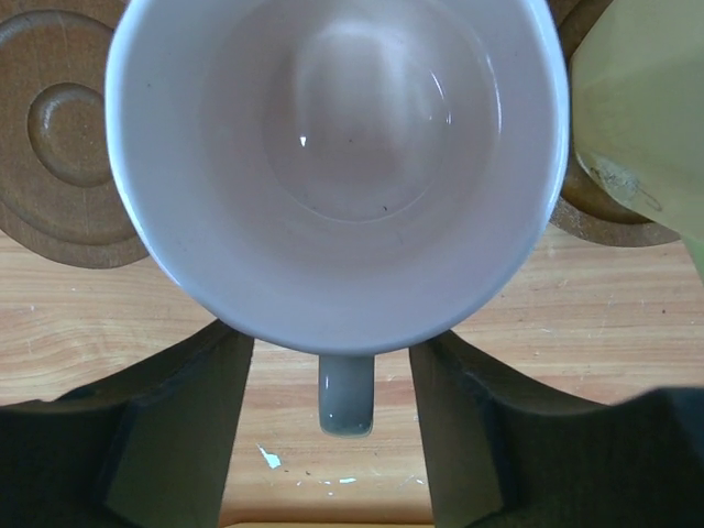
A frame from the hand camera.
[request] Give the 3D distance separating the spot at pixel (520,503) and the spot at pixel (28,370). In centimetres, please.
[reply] 24.7 cm
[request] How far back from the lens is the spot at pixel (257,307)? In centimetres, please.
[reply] 9.7 cm
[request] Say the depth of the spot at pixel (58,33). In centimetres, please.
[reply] 15.8 cm
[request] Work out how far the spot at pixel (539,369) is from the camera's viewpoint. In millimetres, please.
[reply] 199 mm
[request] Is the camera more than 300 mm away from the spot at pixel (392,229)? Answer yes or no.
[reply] no
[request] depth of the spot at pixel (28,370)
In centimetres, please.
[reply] 21.8 cm
